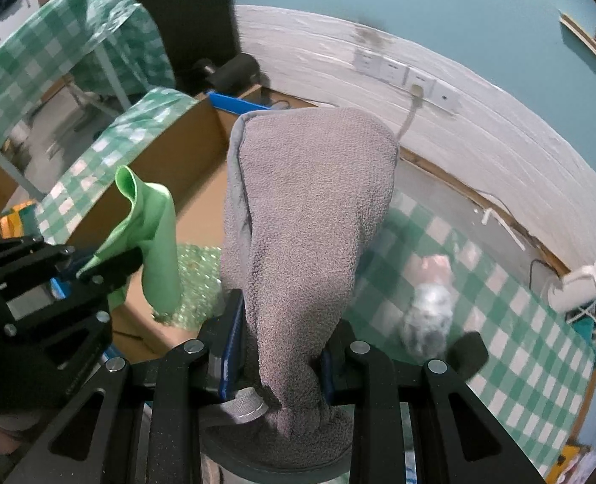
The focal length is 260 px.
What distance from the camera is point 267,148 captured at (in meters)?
0.15

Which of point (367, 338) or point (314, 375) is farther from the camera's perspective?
point (367, 338)

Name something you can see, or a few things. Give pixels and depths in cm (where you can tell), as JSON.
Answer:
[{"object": "grey towel", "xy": [305, 221], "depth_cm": 10.9}, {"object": "checked bench", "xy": [513, 339]}]

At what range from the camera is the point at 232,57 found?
0.84 meters

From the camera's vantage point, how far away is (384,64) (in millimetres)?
620

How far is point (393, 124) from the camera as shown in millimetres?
787

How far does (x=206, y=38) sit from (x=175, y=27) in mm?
150

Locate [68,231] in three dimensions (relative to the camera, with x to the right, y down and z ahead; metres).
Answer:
(-0.404, -0.014, 0.330)

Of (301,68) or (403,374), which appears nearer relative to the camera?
(403,374)

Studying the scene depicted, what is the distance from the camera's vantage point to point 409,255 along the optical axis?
0.995 ft

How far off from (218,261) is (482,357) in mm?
338

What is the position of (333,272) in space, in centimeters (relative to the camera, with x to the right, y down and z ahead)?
(1.3, 1.1, 9.8)

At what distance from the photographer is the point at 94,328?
9.0cm

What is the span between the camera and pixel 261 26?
2.308 ft

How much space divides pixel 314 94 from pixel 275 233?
0.94m

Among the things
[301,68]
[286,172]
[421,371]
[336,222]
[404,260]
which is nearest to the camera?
[421,371]

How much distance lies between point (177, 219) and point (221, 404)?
12.59 inches

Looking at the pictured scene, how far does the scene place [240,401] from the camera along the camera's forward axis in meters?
0.07
